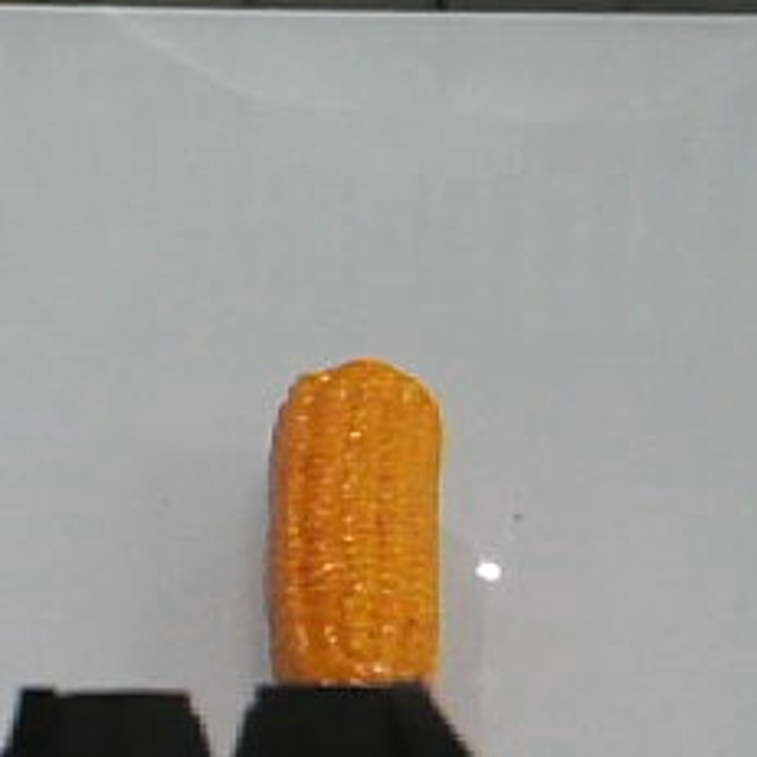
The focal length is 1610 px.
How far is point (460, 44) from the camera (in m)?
0.823
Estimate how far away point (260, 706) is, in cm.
11.3
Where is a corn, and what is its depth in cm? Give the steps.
Pixel: (358, 427)
Opposite edges: (273, 521), (437, 524)
Size in pixels = √((437 − 273)² + (524 − 521)²) = 164 px
Physical size ≈ 3.9 cm
Distance = focal length × physical size ÷ size in pixels = 1610 × 3.9 ÷ 164 = 38.3 cm
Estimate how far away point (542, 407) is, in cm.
49.8
